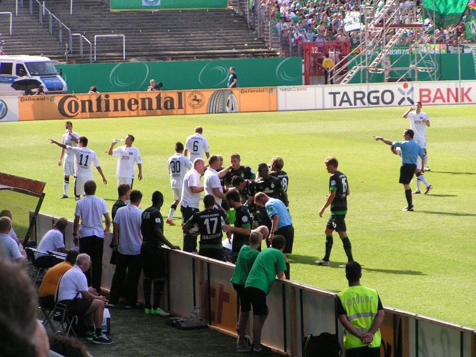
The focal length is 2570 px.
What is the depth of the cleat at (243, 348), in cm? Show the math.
Edge pixels: (236, 348), (251, 348)
True size ≈ 20.0 cm
Size in the image = 251 − 236 = 15 px
Distance from the camera = focal length × true size ÷ size in the image = 2570 × 20.0 ÷ 15 = 3426.7 cm
